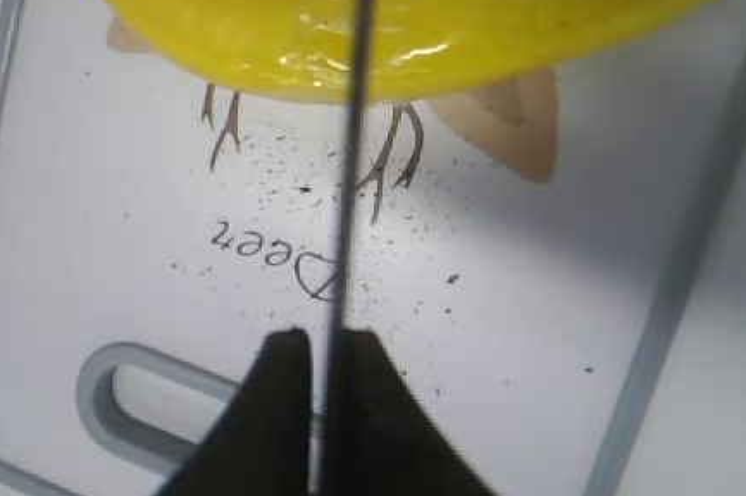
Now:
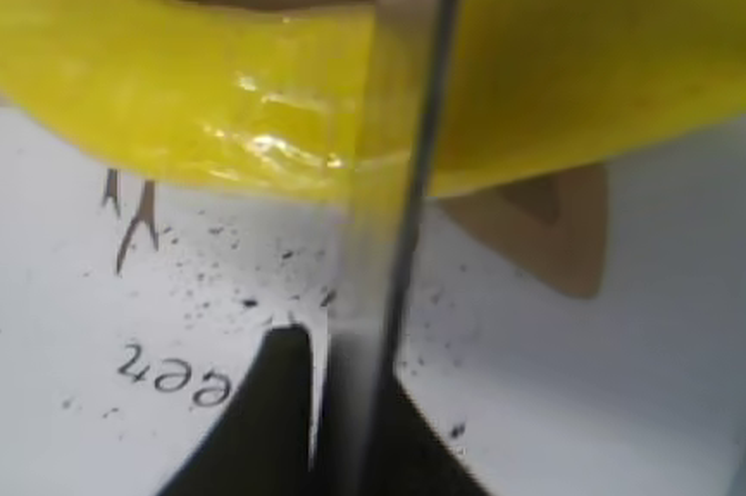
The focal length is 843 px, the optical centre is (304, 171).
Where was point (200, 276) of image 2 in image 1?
[270, 171]
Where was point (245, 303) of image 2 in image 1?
[301, 190]
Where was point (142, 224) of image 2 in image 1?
[229, 134]
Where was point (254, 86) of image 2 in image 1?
[308, 19]
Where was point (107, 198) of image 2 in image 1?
[204, 116]
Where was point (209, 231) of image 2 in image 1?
[276, 138]
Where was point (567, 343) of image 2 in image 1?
[530, 212]
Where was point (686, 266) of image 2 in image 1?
[613, 153]
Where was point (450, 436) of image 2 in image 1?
[447, 282]
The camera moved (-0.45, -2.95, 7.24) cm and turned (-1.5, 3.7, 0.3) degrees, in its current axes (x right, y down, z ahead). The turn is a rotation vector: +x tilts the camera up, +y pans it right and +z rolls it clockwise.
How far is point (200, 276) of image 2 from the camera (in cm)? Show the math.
In image 1: (270, 171)
Lens distortion: small
Without the rotation = (270, 171) rotated by (1.5, -3.7, -0.3) degrees = (215, 149)
Parallax in y = 149 - 276 = -127 px
Pixels from centre = 149 - 171 = -22 px
Depth = (focal length × move down - pixels from centre × move ahead) / parallax = (843 × (-2.95) - (-22) × 7.24) / (-127) = (-2486.85 - (-159.28)) / (-127) = -2327.57 / (-127) = 18.3 cm
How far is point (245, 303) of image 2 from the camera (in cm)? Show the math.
In image 1: (301, 190)
Lens distortion: small
Without the rotation = (301, 190) rotated by (1.5, -3.7, -0.3) degrees = (247, 168)
Parallax in y = 168 - 303 = -135 px
Pixels from centre = 168 - 171 = -3 px
Depth = (focal length × move down - pixels from centre × move ahead) / parallax = (843 × (-2.95) - (-3) × 7.24) / (-135) = (-2486.85 - (-21.72)) / (-135) = -2465.13 / (-135) = 18.3 cm
